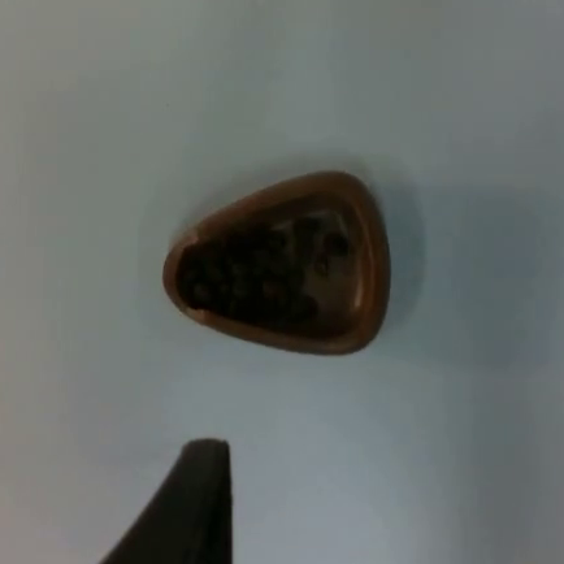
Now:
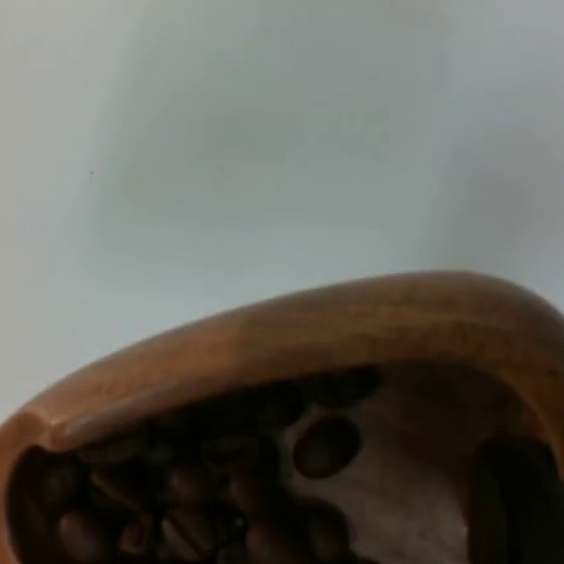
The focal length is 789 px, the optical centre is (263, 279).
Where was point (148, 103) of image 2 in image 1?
[218, 55]
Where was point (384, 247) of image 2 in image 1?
[402, 135]
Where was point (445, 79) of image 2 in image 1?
[433, 4]
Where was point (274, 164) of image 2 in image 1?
[313, 85]
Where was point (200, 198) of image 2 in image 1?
[262, 118]
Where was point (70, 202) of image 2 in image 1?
[171, 133]
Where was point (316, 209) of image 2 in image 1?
[348, 114]
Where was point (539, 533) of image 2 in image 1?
on the gripper
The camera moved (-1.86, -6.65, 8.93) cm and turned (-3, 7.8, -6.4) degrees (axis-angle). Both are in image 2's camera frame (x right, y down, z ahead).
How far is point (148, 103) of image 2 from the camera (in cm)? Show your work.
Same point in image 1: (218, 55)
Lens distortion: small
With the camera's turn undone = (218, 55) rotated by (3, -7.8, 6.4) degrees = (136, -4)
Shift in y = -4 - 103 = -107 px
Pixels from centre = -4 - 279 = -283 px
Depth = (focal length × move down - pixels from centre × move ahead) / shift = (789 × (-6.65) - (-283) × 8.93) / (-107) = (-5246.85 - (-2527.19)) / (-107) = -2719.66 / (-107) = 25.4 cm
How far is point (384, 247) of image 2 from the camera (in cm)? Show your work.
Same point in image 1: (402, 135)
Lens distortion: small
With the camera's turn undone = (402, 135) rotated by (3, -7.8, 6.4) degrees = (312, 105)
Shift in y = 105 - 247 = -142 px
Pixels from centre = 105 - 279 = -174 px
Depth = (focal length × move down - pixels from centre × move ahead) / shift = (789 × (-6.65) - (-174) × 8.93) / (-142) = (-5246.85 - (-1553.82)) / (-142) = -3693.03 / (-142) = 26.0 cm
